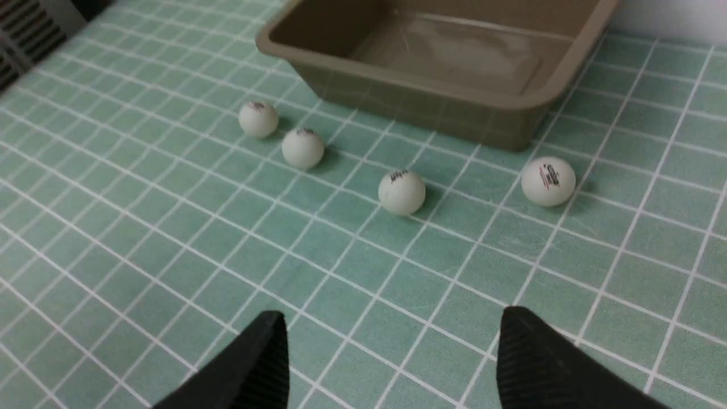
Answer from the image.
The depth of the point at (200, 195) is 51.6 cm.
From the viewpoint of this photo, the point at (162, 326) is 43.2 cm away.
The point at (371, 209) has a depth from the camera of 45.5 cm.
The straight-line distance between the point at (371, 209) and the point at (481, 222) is 9.7 cm.
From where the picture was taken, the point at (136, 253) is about 48.8 cm away.
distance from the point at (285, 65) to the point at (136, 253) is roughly 27.9 cm
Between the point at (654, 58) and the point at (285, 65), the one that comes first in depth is the point at (654, 58).
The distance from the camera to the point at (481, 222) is 42.2 cm.
